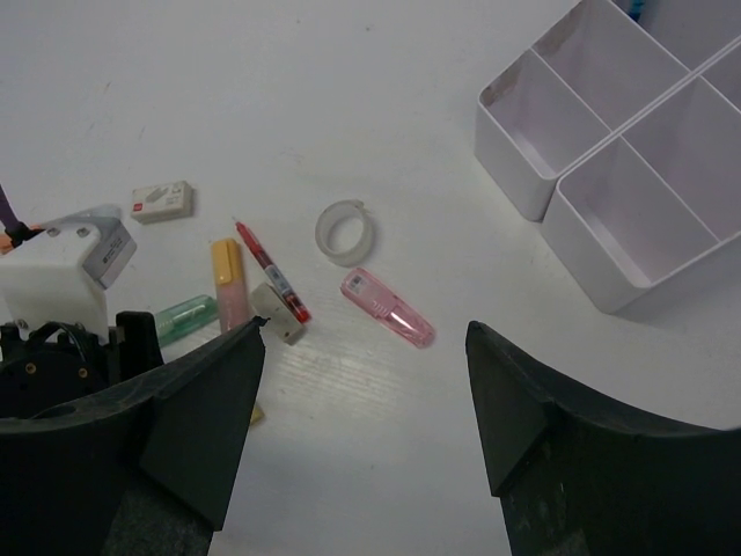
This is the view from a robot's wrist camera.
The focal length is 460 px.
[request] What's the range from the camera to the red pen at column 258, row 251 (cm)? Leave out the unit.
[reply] 40.3
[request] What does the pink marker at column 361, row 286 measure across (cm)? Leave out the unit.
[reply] 2.4
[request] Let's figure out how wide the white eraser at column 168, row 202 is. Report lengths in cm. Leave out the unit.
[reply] 3.3
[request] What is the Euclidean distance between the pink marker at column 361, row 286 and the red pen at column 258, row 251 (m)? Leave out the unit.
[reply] 0.102
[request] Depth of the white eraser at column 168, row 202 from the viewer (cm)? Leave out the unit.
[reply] 42.2
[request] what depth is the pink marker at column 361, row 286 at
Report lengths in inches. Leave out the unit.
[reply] 14.7
